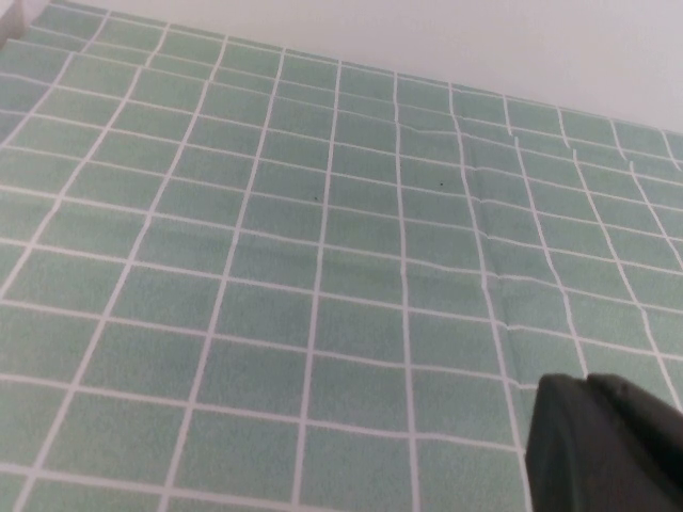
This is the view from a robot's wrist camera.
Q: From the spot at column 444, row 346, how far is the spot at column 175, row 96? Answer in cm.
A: 25.9
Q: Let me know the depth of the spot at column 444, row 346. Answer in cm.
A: 30.4
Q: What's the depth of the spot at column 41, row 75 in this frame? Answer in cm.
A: 43.4
